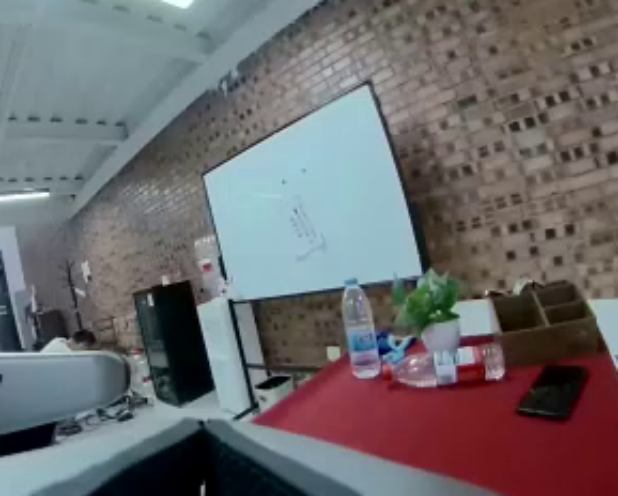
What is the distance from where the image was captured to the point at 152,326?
254.8 cm

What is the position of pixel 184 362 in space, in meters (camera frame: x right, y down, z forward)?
(-1.071, 1.043, 2.641)

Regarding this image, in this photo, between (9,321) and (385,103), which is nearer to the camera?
(385,103)

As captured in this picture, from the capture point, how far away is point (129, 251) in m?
3.322

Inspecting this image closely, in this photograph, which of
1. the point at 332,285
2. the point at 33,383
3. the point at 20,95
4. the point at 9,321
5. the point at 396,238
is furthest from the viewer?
the point at 9,321

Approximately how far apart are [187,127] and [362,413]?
8.742 feet

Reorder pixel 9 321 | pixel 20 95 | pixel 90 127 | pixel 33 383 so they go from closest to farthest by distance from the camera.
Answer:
pixel 33 383, pixel 20 95, pixel 90 127, pixel 9 321

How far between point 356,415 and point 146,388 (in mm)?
2998

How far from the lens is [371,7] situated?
5.513 ft

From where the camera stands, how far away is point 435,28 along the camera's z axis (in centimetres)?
154.1

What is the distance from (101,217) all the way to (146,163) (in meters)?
1.384

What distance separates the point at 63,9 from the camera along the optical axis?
4.444 feet

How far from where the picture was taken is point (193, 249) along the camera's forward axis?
8.864 feet

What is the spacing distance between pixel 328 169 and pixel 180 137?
1671 mm

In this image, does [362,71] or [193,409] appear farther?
[193,409]

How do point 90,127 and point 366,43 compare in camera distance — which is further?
point 90,127

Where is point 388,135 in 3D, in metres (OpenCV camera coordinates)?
(0.368, -0.498, 1.471)

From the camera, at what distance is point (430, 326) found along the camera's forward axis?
29.13 inches

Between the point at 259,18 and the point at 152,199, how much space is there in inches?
76.24

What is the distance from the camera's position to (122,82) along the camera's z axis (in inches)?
97.56

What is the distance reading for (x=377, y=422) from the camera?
53.2 centimetres

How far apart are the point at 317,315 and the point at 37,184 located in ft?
14.094

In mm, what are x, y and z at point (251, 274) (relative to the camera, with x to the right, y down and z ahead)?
(-348, 165, 1971)
